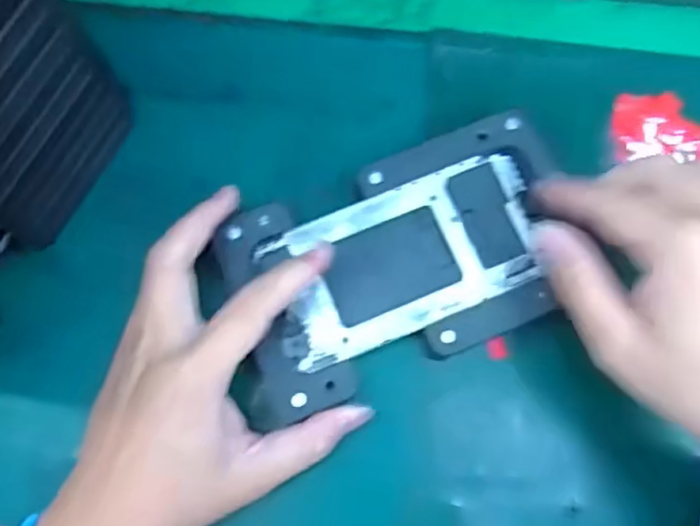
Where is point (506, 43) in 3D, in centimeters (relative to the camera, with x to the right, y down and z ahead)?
(9.7, -13.7, 38.8)

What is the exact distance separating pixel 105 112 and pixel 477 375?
25.1 cm

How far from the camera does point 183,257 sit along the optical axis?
292mm

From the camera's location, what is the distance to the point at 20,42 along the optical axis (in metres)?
0.262

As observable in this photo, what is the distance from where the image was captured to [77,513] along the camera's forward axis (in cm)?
28.2

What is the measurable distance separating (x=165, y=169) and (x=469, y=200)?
175 millimetres

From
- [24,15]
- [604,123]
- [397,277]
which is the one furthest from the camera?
[604,123]

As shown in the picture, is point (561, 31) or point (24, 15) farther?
point (561, 31)

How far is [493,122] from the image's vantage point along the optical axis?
350mm

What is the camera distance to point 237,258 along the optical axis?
331 mm

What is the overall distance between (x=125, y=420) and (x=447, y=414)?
169 mm

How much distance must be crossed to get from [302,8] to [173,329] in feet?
0.747

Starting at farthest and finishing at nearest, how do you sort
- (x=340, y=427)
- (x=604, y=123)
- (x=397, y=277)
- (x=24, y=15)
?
(x=604, y=123) → (x=397, y=277) → (x=340, y=427) → (x=24, y=15)

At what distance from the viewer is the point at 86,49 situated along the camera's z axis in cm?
30.8

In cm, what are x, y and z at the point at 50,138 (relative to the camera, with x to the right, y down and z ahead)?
(-14.8, -6.2, 30.8)

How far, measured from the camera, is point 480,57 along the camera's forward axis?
1.262ft

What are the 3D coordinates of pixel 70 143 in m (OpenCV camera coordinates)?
(-0.145, -0.062, 0.324)

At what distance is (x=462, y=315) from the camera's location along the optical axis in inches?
12.71

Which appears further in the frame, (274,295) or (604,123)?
(604,123)

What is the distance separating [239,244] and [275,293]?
0.052 metres

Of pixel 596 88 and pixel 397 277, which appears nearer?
pixel 397 277

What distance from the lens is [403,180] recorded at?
0.342 meters

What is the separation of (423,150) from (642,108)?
14.1 cm
